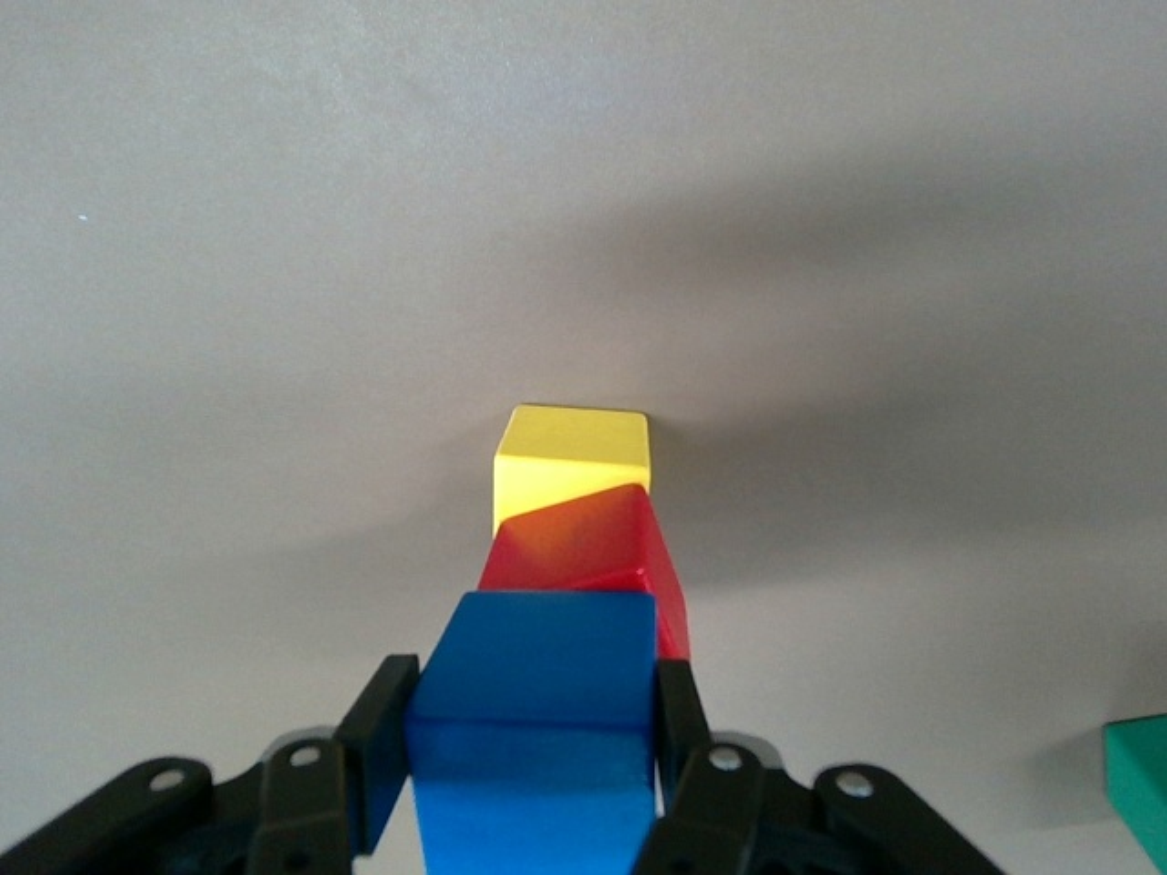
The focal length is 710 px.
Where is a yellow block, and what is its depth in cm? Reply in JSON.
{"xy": [573, 462], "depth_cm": 21.9}
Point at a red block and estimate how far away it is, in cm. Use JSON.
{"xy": [593, 566], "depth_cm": 18.4}
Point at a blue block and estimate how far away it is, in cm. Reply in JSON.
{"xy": [535, 702], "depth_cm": 13.9}
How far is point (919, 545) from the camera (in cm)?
28.0
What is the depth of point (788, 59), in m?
0.214
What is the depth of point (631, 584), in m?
0.180
